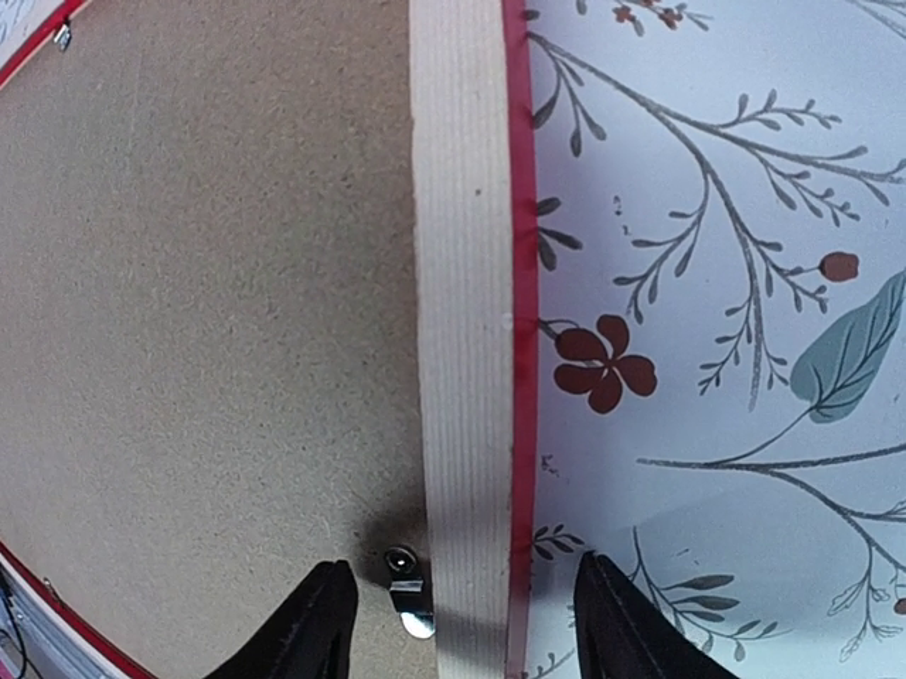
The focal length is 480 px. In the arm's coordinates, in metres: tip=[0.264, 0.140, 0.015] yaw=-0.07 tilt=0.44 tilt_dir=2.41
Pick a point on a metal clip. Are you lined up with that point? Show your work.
Metal clip: at (411, 597)
Going straight down, the gripper lands at: (461, 583)
Offset right in the picture ≈ -0.013 m
Offset up in the picture ≈ -0.010 m
Picture right, in the arm's axes = (cos(yaw), sin(yaw)) = (cos(-0.07), sin(-0.07)) = (0.998, -0.070)
Picture up, in the arm's axes = (-sin(yaw), cos(yaw)) = (0.070, 0.998)
Move = offset right × picture right + offset up × picture up = -0.013 × (0.998, -0.070) + (-0.010) × (0.070, 0.998) = (-0.014, -0.009) m
New position = tip + move = (0.264, 0.140) + (-0.014, -0.009) = (0.250, 0.131) m
Distance to move = √((-0.014)² + (-0.009)²) = 0.017 m
Lined up (within 0.02 m)? 0.017 < 0.02, so yes
